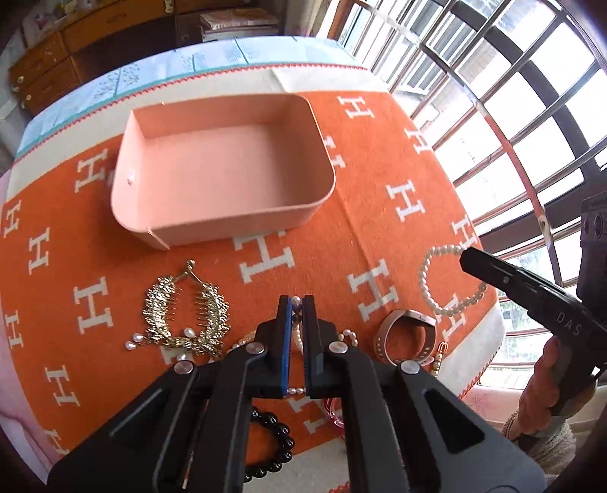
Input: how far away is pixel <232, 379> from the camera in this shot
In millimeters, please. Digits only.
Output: 64
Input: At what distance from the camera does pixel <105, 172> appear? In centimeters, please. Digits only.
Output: 18.1
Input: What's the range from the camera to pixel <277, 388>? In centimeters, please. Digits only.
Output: 6.7
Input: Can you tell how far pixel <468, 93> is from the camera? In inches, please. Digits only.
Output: 14.4
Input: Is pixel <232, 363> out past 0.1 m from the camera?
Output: no
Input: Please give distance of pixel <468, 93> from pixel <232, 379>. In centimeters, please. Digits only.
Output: 65.7
